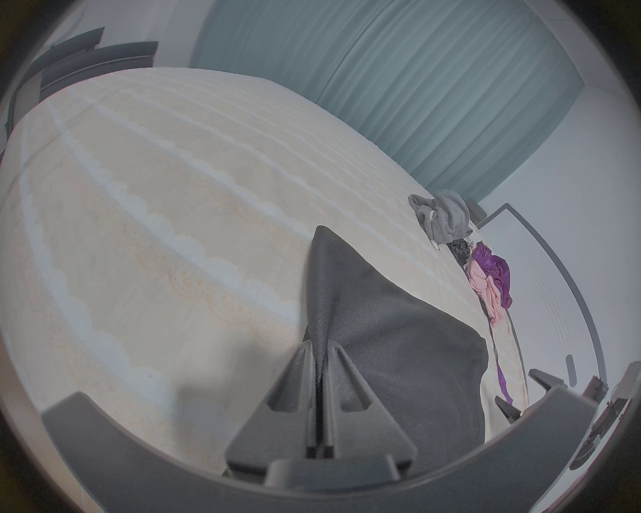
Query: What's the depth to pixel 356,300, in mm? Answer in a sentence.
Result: Along the camera's viewing axis, pixel 356,300 is 141 millimeters out.
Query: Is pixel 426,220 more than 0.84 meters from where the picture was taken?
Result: no
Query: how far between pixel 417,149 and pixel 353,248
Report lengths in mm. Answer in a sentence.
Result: The real-world distance between pixel 417,149 and pixel 353,248 is approximately 1542 millimeters.
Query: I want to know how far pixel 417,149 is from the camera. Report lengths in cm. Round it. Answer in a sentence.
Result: The camera is separated from pixel 417,149 by 117 centimeters.
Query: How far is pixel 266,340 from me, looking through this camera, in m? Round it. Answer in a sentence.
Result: The z-distance from the camera to pixel 266,340 is 0.10 meters.
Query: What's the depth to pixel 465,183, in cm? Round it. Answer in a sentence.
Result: From the viewpoint of this photo, pixel 465,183 is 123 centimeters away.
